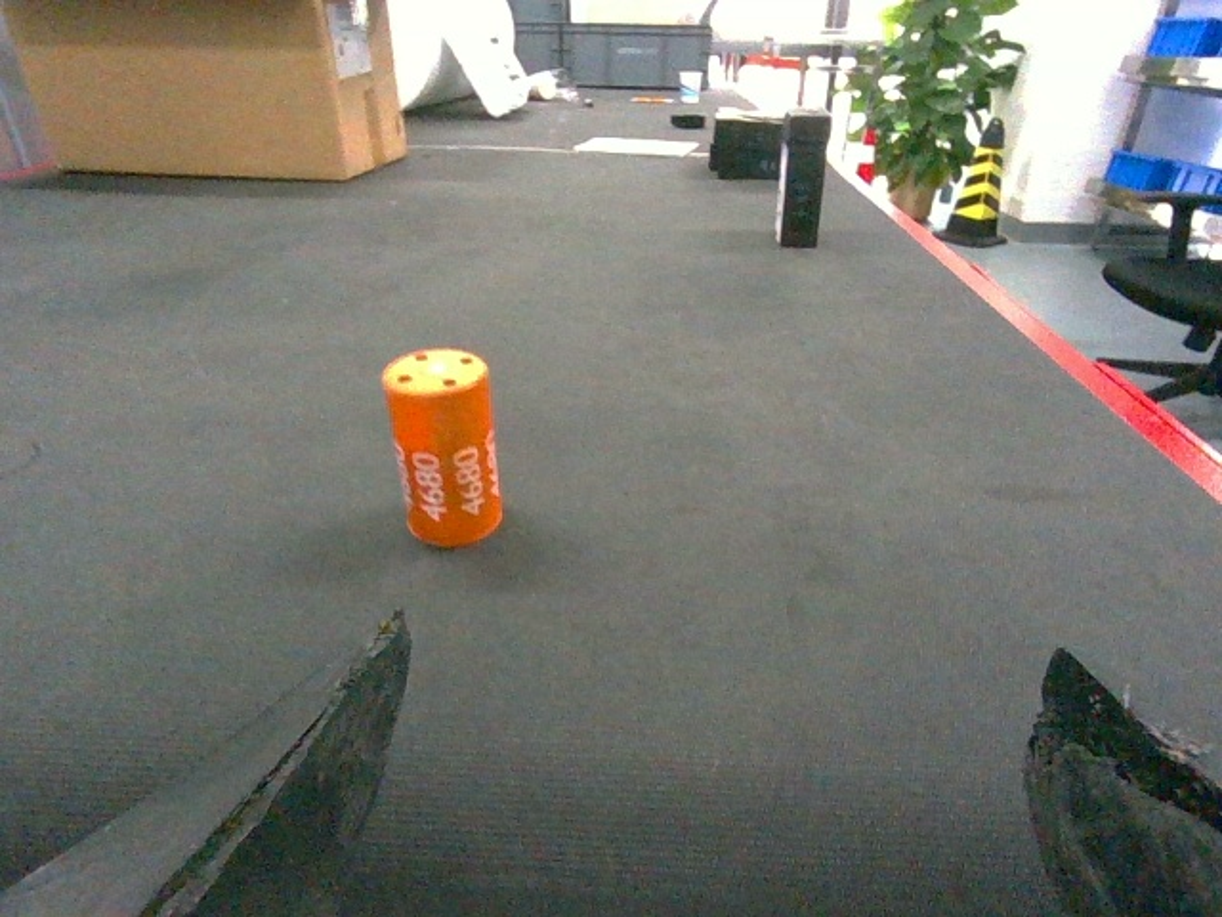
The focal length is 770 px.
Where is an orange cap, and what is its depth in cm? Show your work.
Position in the image: (443, 449)
Endpoints: (432, 348), (457, 547)
Span in pixels = √((457 - 432)² + (547 - 348)²) = 201 px
Physical span ≈ 9.2 cm
Distance from the camera = focal length · physical span / span in pixels = 770 · 9.2 / 201 = 35.2 cm
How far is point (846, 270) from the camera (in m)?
0.78
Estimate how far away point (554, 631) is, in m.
0.31
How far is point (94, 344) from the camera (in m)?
0.57
